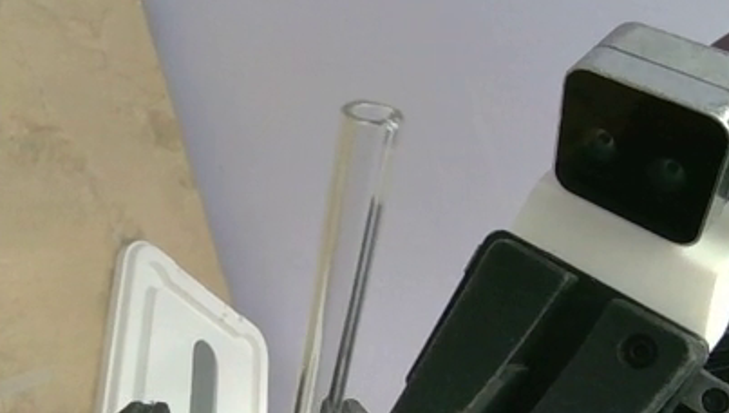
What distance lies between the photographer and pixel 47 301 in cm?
54.0

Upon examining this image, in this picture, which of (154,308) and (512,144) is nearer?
(154,308)

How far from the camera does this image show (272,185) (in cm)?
78.5

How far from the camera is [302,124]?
77.4cm

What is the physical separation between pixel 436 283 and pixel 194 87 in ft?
1.067

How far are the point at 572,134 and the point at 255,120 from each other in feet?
2.031

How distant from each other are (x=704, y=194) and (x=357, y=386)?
0.600m

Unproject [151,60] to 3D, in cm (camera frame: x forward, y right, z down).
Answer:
(78.7, -21.8, -14.6)

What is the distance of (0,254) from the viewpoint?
0.514 meters

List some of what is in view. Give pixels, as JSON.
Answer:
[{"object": "clear glass tube", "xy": [333, 299]}]

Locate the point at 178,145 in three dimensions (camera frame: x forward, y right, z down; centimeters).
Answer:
(78.1, -19.0, -6.1)

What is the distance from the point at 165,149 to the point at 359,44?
0.212 m

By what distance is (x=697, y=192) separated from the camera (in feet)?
0.615

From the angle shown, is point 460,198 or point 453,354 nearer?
point 453,354

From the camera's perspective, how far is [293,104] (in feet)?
2.553

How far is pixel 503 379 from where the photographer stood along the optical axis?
0.591 ft

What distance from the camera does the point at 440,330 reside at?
189mm

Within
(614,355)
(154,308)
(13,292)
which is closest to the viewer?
(614,355)
